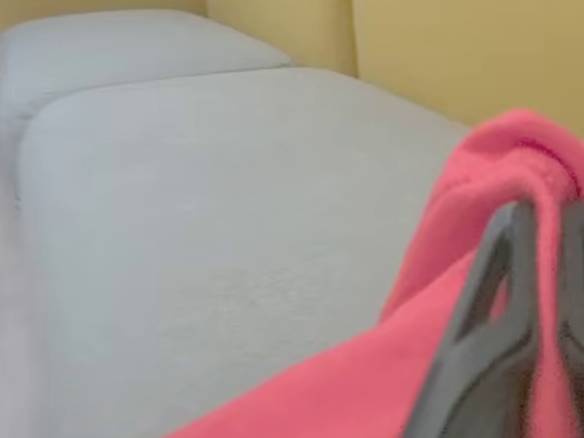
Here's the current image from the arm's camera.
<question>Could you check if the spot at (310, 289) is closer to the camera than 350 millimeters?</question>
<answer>No</answer>
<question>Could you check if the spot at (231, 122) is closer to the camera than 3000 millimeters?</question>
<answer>Yes</answer>
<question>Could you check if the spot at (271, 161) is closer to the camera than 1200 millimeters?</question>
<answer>Yes</answer>
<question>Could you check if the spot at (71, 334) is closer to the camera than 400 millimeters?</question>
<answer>No</answer>
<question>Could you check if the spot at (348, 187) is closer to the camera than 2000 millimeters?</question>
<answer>Yes</answer>
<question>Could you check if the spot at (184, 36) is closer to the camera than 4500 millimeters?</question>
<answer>Yes</answer>
